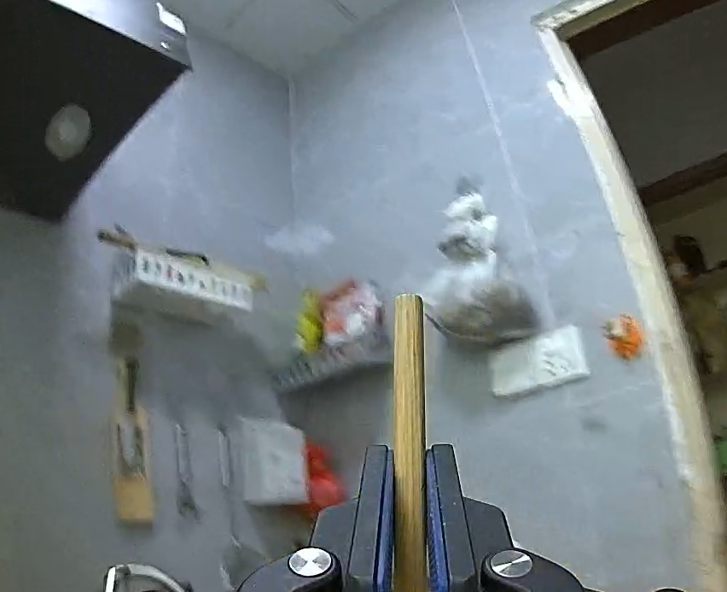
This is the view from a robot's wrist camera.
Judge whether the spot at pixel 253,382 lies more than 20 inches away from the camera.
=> yep
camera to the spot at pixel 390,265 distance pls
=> 44.8 inches
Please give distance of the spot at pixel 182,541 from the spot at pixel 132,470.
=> 6.1 inches
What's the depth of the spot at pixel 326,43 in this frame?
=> 58.1 inches
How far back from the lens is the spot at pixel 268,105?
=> 57.9 inches
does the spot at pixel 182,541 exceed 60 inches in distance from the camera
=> nope
